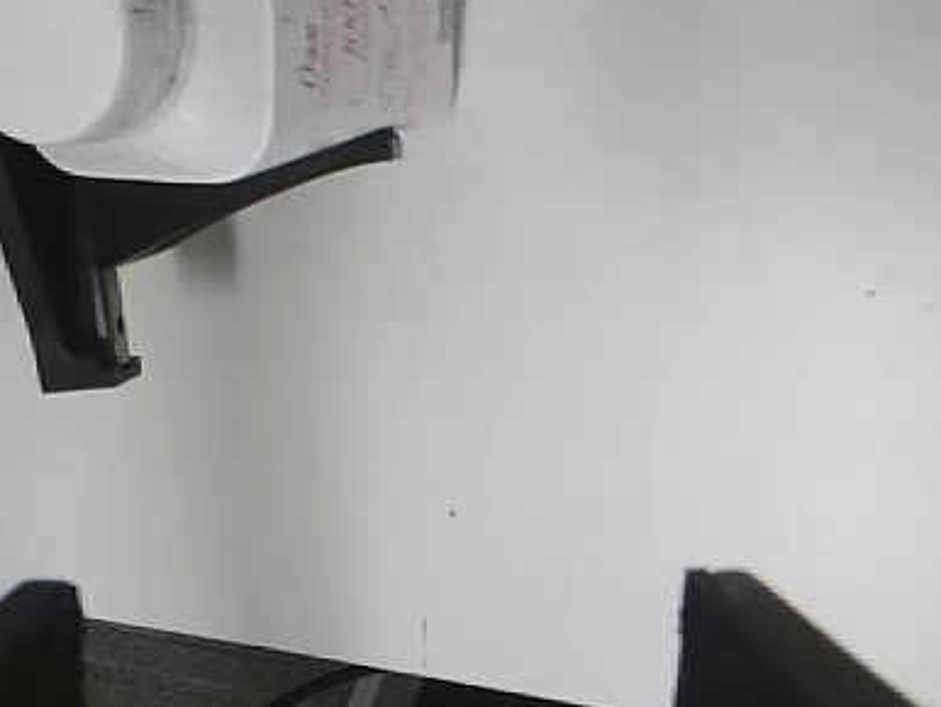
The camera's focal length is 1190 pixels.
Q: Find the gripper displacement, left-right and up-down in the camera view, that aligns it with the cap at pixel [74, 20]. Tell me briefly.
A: Go 4.6cm to the left and 5.2cm up.
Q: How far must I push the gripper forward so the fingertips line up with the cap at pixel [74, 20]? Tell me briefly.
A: Something like 9.8cm.
